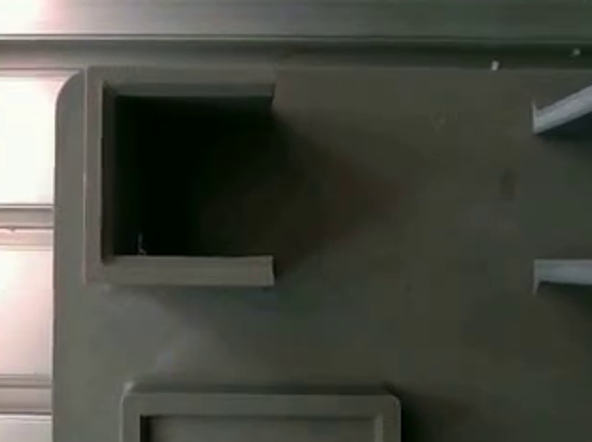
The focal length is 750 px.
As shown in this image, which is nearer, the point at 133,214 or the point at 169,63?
the point at 133,214

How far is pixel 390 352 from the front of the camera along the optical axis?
0.561ft

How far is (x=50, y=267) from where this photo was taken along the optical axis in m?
0.172

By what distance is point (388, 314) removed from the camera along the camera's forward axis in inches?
6.74

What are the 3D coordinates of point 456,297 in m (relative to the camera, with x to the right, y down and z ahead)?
(0.036, 0.017, 0.173)

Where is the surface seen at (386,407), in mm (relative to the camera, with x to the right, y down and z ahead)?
(19, 39, 160)

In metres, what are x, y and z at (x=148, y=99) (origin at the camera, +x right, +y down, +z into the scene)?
(-0.027, -0.022, 0.135)

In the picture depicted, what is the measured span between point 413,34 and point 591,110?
48mm

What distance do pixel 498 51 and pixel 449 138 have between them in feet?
0.091

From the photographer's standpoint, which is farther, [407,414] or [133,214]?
[407,414]

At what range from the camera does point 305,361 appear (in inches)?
6.66

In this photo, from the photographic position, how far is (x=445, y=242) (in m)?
0.173

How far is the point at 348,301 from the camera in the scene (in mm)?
171

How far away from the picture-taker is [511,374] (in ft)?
0.568

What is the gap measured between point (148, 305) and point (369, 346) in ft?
0.167

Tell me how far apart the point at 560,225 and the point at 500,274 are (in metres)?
0.018

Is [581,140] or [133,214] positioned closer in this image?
[133,214]

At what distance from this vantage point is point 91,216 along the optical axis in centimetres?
12.7

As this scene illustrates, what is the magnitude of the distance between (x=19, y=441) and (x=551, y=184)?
13.7cm

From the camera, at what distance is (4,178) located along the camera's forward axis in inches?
6.78

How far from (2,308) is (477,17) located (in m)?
0.132
